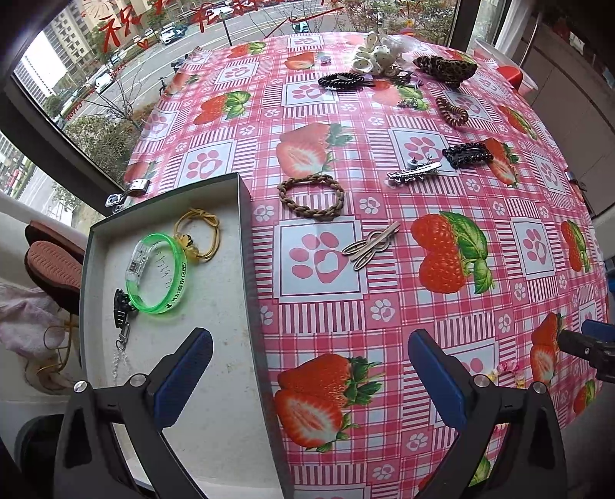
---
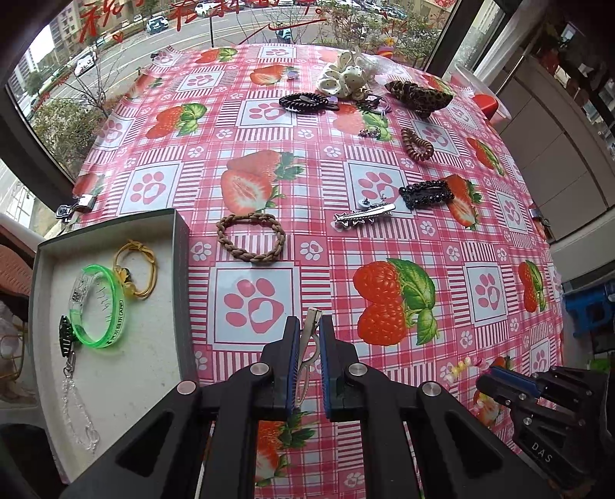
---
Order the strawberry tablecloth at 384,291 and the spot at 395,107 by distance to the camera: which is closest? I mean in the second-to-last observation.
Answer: The strawberry tablecloth at 384,291.
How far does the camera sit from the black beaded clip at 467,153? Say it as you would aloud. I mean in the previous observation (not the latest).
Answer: Twenty-two centimetres.
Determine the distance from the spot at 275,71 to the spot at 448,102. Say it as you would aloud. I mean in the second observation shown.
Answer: Twenty-nine centimetres.
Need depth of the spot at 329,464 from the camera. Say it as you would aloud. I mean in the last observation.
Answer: Fifteen centimetres.
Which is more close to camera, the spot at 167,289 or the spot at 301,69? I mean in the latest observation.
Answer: The spot at 167,289.
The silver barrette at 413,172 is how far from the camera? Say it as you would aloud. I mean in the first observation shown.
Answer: Twenty-one centimetres.
